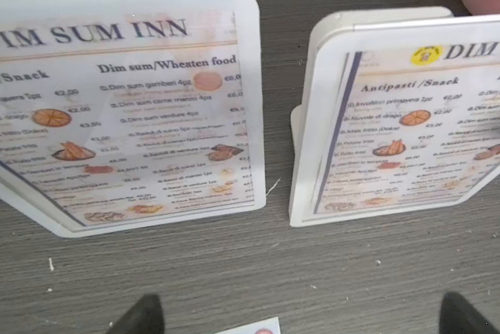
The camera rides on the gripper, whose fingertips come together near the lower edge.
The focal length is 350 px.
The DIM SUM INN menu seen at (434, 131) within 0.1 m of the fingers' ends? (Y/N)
N
